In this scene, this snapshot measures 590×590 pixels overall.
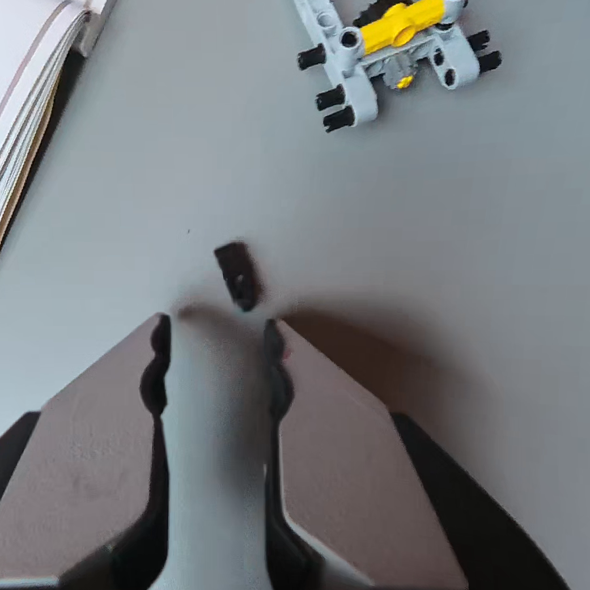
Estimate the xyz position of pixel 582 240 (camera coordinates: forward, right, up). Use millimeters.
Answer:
(176, 93, 15)

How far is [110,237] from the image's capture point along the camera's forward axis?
0.515 feet

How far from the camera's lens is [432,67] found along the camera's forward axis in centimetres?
18.2

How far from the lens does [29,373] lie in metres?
0.14

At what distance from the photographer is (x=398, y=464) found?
0.270 feet

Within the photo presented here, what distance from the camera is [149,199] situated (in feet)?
0.53

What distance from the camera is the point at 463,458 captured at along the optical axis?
157 millimetres

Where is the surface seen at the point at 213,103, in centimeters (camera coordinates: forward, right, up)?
(17.1, -3.1, 6.5)

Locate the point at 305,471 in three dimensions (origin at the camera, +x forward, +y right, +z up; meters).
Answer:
(0.078, 0.001, -0.032)

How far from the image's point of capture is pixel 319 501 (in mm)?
72

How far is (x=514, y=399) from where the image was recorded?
163mm

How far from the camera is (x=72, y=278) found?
15.2cm
